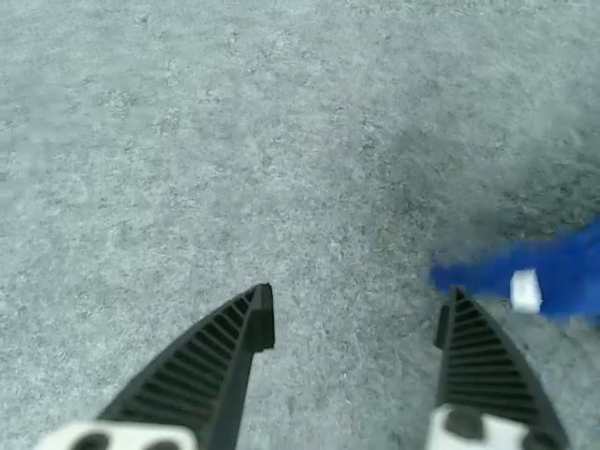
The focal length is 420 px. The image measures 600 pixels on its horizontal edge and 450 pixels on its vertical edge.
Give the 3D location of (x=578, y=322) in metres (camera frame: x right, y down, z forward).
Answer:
(0.192, 0.065, 0.290)

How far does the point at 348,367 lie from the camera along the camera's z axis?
0.29m

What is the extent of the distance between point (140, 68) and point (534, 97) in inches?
11.55

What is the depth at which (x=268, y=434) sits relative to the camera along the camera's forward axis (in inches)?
11.22

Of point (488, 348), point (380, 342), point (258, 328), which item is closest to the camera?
point (488, 348)

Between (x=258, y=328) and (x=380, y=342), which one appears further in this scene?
(x=380, y=342)

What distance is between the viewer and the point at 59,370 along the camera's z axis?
0.29 m

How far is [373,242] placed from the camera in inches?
11.80

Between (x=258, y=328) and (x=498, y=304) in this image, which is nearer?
(x=258, y=328)

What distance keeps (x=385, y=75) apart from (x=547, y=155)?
129 millimetres

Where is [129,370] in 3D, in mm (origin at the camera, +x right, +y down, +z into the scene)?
(-116, 99, 292)

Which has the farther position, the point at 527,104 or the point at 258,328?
the point at 527,104

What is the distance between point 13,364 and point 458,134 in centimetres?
35.4

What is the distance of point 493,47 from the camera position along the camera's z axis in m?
0.32

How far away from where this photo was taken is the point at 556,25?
31.7 cm

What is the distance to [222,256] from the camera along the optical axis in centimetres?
30.1

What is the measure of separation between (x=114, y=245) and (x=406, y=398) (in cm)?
22.9

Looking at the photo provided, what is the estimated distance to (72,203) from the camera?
308 millimetres

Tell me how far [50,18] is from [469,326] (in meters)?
0.37

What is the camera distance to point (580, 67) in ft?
1.03

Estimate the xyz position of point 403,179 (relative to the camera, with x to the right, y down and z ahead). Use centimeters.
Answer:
(7.6, -3.4, 30.5)

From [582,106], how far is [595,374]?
18.9cm

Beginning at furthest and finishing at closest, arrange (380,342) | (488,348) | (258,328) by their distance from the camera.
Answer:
(380,342), (258,328), (488,348)
